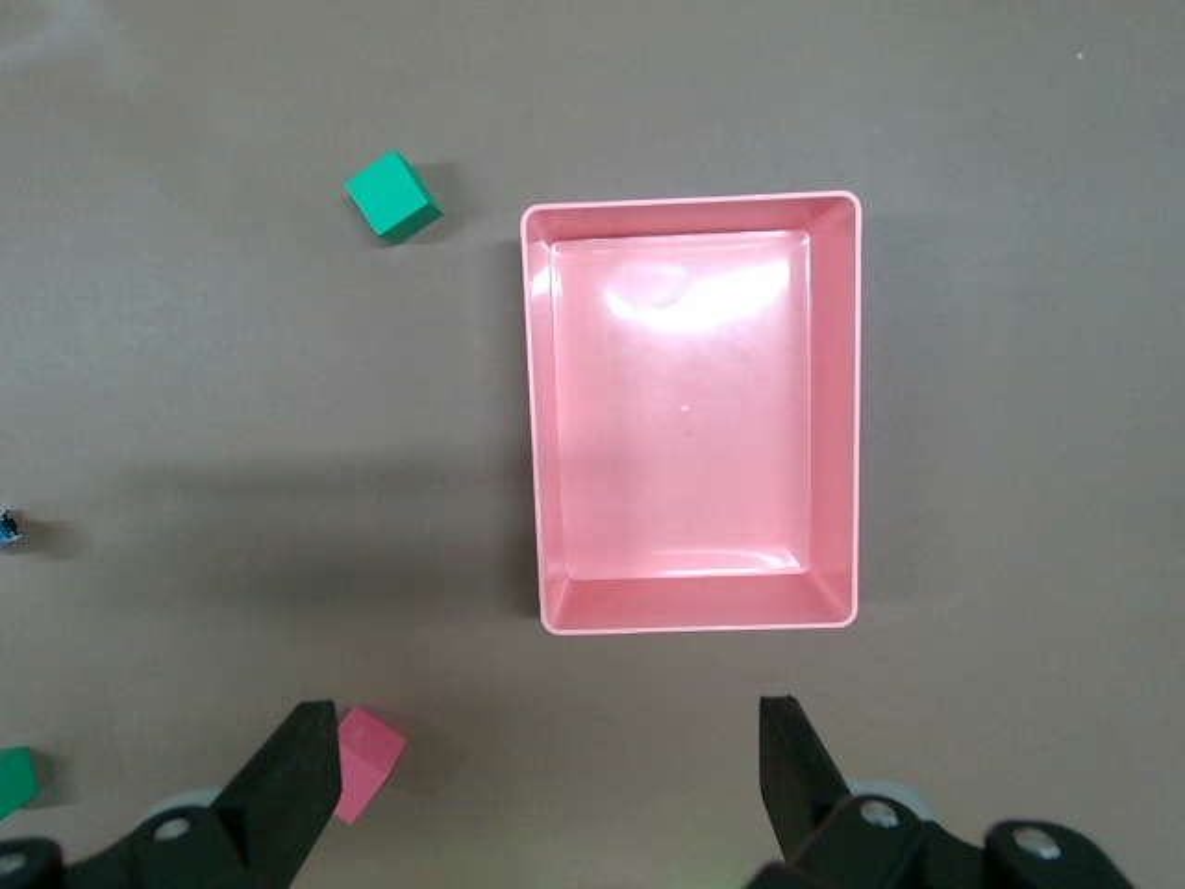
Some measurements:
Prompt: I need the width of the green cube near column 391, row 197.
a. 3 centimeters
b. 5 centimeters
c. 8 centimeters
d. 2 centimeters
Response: b

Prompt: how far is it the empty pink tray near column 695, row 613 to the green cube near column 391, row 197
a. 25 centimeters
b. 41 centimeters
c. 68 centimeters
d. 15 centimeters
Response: b

